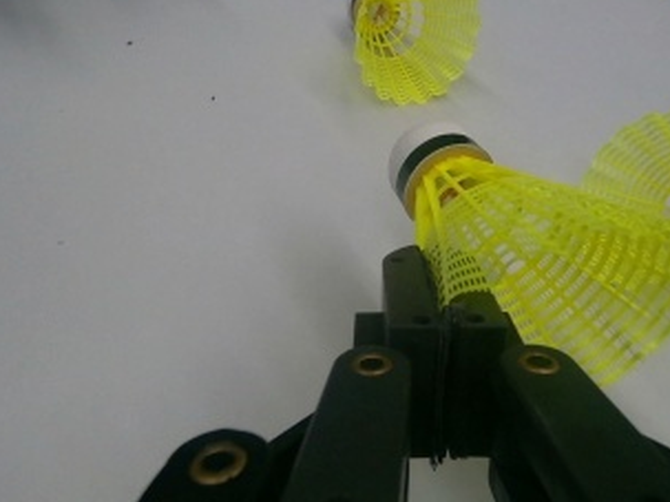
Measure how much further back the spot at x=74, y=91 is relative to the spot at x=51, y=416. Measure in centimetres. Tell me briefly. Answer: 8.6cm farther.
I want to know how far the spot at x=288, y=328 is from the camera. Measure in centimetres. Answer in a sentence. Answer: It's about 16.2cm away.
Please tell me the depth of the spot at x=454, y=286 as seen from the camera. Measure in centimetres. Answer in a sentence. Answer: The depth is 8.8cm.
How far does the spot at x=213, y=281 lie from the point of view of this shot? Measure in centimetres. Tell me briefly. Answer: Somewhere near 17.1cm.
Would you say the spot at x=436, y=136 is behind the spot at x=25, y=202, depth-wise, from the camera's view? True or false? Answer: False.
